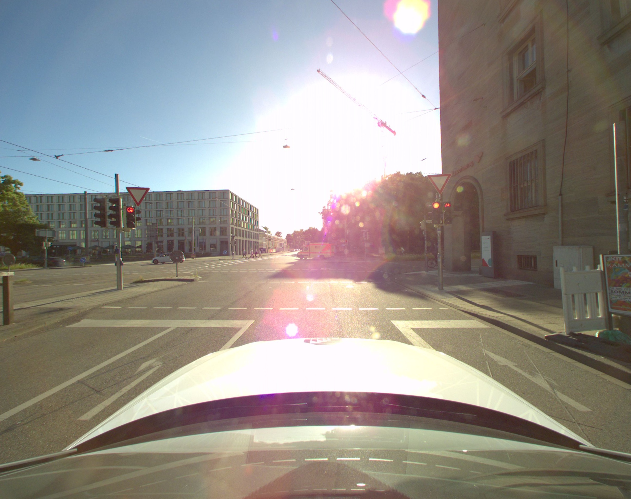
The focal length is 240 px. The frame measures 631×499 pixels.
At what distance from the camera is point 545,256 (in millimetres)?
7890

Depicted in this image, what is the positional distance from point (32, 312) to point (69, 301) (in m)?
1.32

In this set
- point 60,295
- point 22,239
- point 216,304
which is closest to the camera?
point 216,304

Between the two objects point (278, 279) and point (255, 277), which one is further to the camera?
point (255, 277)

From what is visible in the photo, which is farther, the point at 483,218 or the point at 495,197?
the point at 483,218

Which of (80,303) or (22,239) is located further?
(22,239)

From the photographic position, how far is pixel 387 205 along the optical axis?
46642mm

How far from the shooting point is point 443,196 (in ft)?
47.0

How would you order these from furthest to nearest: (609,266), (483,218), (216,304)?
1. (483,218)
2. (216,304)
3. (609,266)

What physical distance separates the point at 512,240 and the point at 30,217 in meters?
60.0

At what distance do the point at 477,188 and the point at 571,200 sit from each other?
14.4 ft

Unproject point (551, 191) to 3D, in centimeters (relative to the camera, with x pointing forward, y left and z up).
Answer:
(765, -748, 180)

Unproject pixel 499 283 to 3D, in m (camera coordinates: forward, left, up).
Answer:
(8.62, -6.55, -1.27)

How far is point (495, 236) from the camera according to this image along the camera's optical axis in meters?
9.74

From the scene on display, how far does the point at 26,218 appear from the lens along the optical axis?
37.0 meters

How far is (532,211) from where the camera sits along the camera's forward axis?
8.19 meters

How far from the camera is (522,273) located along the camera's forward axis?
8790 mm

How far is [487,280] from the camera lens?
9.47m

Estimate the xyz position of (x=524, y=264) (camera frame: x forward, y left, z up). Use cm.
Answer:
(885, -766, -61)

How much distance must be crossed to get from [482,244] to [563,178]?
3.74 m

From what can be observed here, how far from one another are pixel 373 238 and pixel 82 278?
124ft

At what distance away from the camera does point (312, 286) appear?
392 inches

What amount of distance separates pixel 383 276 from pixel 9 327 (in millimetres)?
12811
